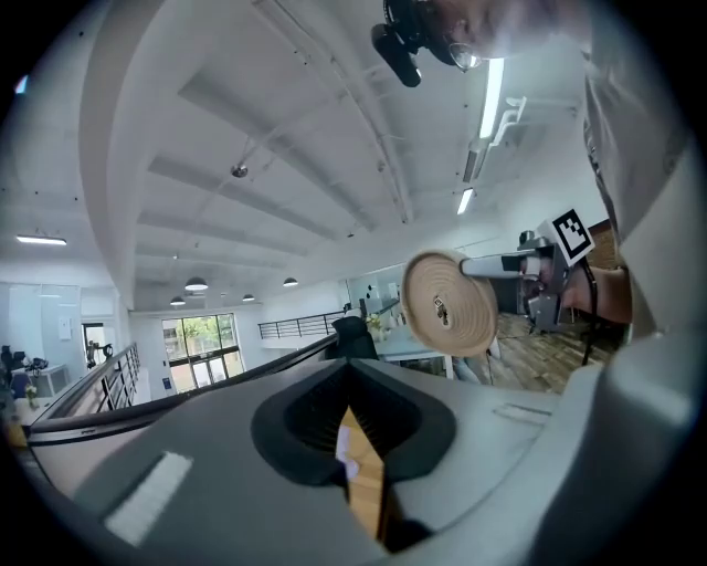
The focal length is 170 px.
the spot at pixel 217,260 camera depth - 4.72 m
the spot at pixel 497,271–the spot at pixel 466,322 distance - 0.11 m
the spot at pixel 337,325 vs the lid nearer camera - The lid
